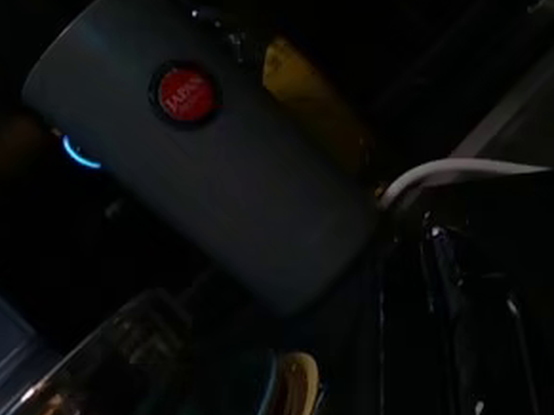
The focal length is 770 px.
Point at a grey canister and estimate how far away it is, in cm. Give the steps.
Position in the image: (149, 98)
Edges: (70, 26), (341, 272)
Apparent size = sqrt((341 - 70)**2 + (272 - 26)**2) = 366 px
Real size ~ 23.9 cm
Depth = focal length * real size / apparent size = 770 * 23.9 / 366 = 50.3 cm
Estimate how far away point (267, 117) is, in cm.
53.4
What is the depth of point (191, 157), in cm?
51.1
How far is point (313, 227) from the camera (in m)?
0.527
